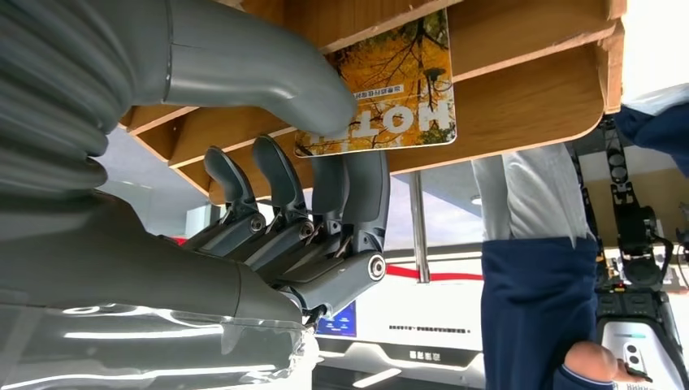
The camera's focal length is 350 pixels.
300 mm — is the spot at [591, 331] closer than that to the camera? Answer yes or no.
no
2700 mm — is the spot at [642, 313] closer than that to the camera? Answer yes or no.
yes
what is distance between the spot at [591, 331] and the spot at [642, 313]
approx 473 mm
